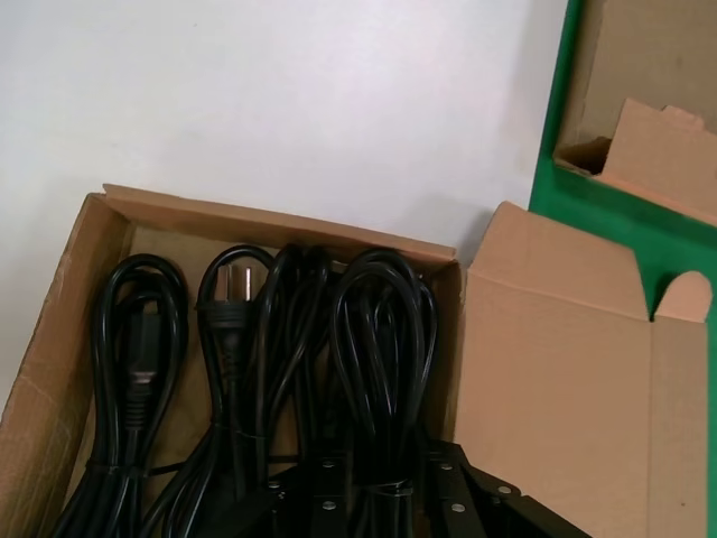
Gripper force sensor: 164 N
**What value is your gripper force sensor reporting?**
My gripper force sensor is reporting 164 N.

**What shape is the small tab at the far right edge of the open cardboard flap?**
Rounded, like a half oval

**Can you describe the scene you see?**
An open brown cardboard box holds several bundles of black power cables, and my dark gripper is reaching over one of them. Part of another cardboard box sits at the upper right on a green surface, and a plain white surface fills the upper left.

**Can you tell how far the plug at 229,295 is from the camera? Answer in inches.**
9.1

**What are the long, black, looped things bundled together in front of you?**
They are coiled power cables.

